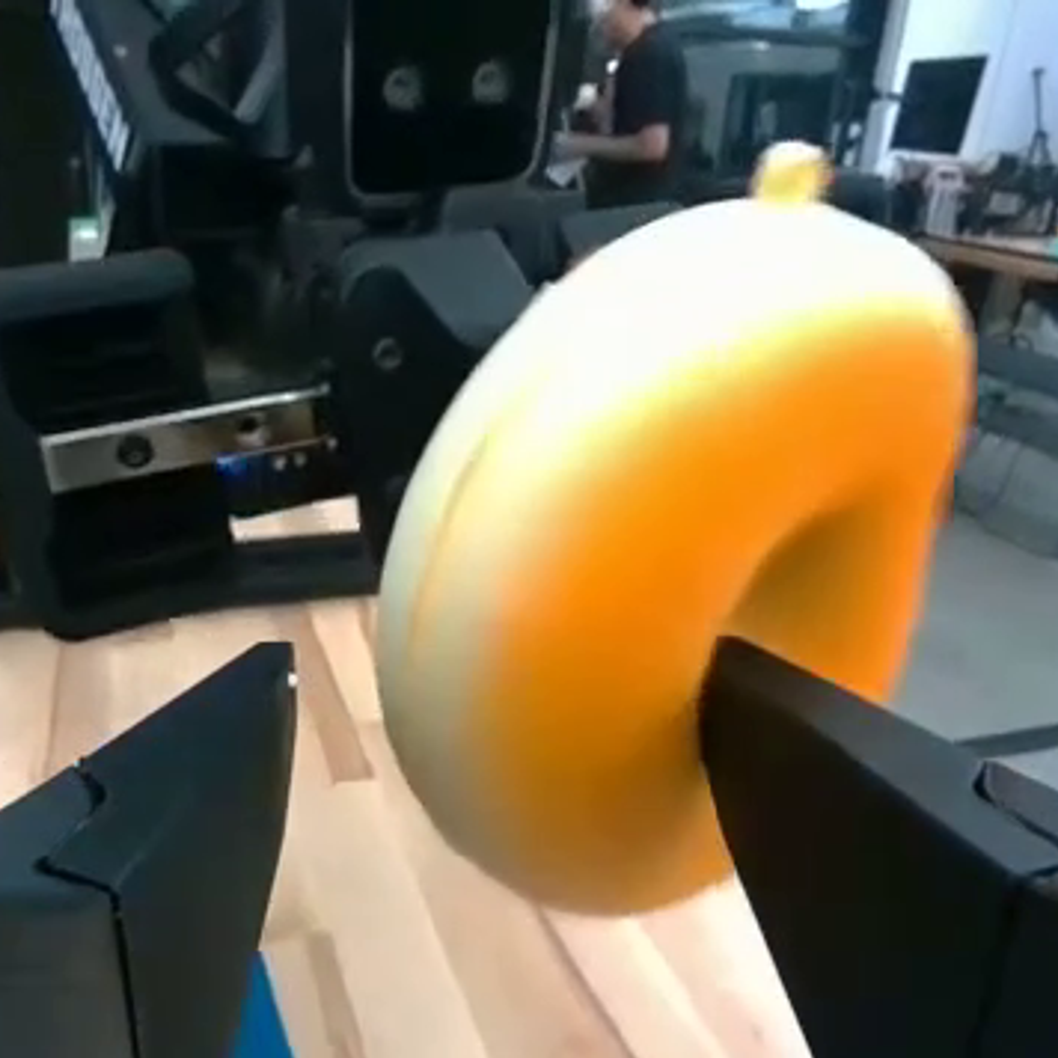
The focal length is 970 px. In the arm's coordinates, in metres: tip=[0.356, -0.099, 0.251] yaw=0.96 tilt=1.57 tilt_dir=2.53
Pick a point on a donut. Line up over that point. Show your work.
Donut: at (679, 488)
Where the gripper would land: (520, 689)
Offset right in the picture ~ 0.011 m
Offset up in the picture ~ -0.016 m (measured in the arm's xy plane; from this camera angle, the point appears above the landing spot)
Picture right, in the arm's axes = (cos(yaw), sin(yaw)) = (cos(0.96), sin(0.96)) = (0.574, 0.819)
Picture up, in the arm's axes = (-sin(yaw), cos(yaw)) = (-0.819, 0.574)
Move = offset right * picture right + offset up * picture up = 0.011 * (0.574, 0.819) + (-0.016) * (-0.819, 0.574) = (0.019, 0.000) m
Goal = tip + move = (0.356, -0.099) + (0.019, 0.000) = (0.375, -0.099) m
Length of the move = sqrt(0.019**2 + 0.000**2) = 0.019 m
Lined up before moving (within 0.02 m)? 0.019 < 0.02, so yes
